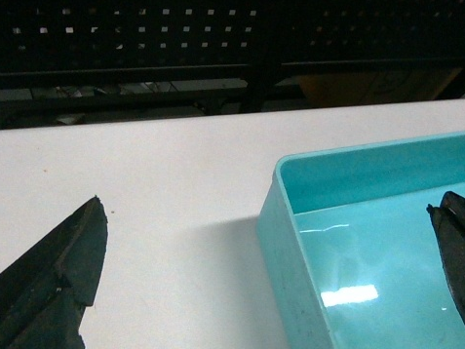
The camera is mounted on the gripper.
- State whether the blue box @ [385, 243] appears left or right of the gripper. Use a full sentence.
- From the hand's current position, the blue box @ [385, 243] is to the right.
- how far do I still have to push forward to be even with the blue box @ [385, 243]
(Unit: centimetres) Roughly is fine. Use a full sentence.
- In the pointing direction, the distance still to close between the jaws and the blue box @ [385, 243] is 18 cm.
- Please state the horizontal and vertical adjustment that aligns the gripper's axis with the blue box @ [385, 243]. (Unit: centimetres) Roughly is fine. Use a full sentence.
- It's 13 cm to the right and 21 cm down in the gripper's frame.
